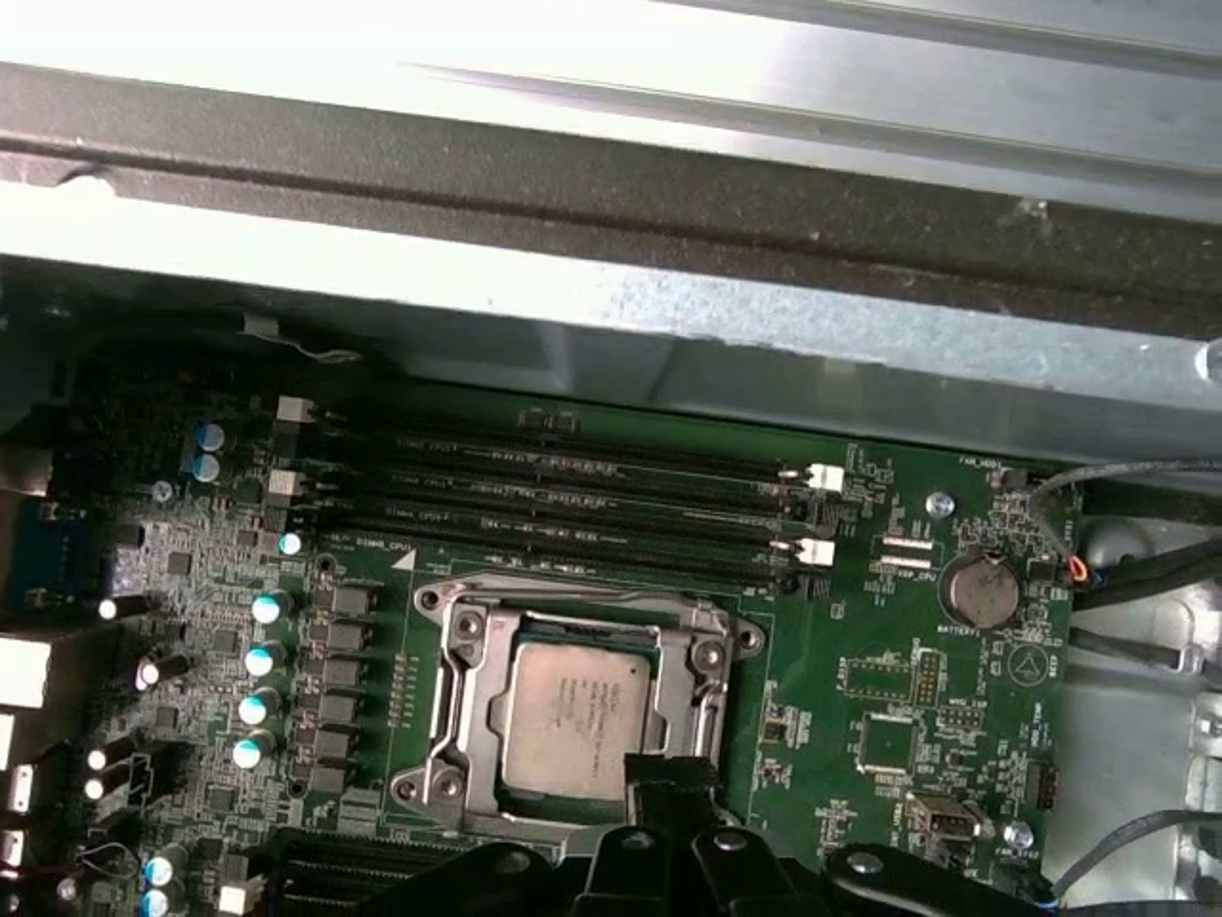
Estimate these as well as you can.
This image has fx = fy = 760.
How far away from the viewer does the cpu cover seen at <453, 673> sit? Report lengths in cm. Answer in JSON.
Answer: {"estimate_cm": 21.6}
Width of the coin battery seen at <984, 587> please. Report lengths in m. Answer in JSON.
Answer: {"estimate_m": 0.023}
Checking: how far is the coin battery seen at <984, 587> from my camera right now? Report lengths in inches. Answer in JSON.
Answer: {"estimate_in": 8.6}
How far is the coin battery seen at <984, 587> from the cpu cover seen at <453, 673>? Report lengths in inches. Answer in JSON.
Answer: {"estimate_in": 6.1}
